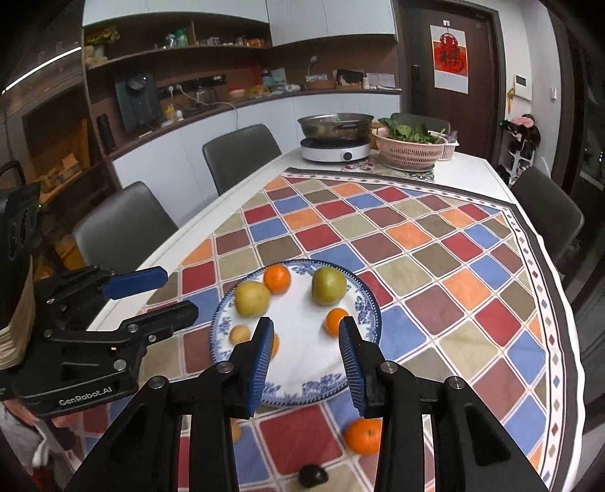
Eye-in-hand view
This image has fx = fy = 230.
### I'd like to know the width of the tangerine located at (276, 277).
About 1.5in.

### Let me check the distance from the tangerine located at (276, 277) to the metal pot located at (341, 125).
About 20.5in.

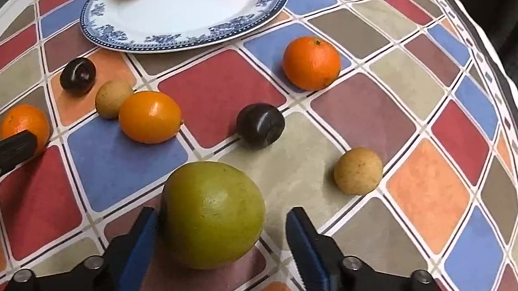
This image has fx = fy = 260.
### I'd like to know the width of the green fruit located at (212, 210).
About 1.6in.

### Let me check the distance from the orange located at (311, 63) to the plate located at (187, 9).
About 5.4in.

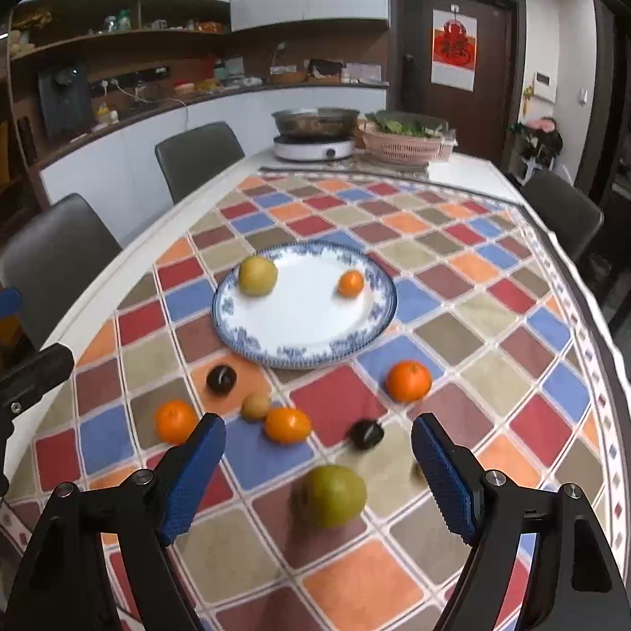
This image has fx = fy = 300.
### I'd like to know the width of the orange located at (409, 380).
About 1.6in.

### Let me check the distance from the plate located at (302, 325) to the green fruit located at (258, 274).
About 3.1in.

